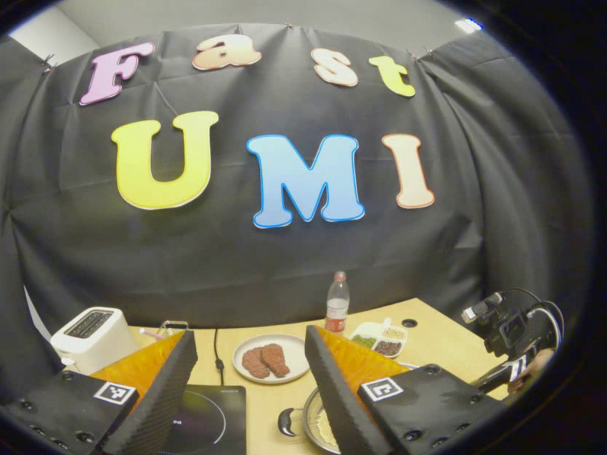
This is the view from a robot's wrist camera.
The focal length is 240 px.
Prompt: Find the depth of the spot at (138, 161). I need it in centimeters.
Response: 51.0 cm.

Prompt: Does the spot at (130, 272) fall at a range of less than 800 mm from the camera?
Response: Yes.

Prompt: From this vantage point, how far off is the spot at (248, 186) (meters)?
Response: 0.611 m.

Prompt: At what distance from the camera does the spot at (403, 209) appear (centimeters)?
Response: 73.3 cm.

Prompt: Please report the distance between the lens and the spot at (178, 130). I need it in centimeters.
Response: 55.0 cm.

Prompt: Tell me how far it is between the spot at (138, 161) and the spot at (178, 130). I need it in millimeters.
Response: 157 mm.

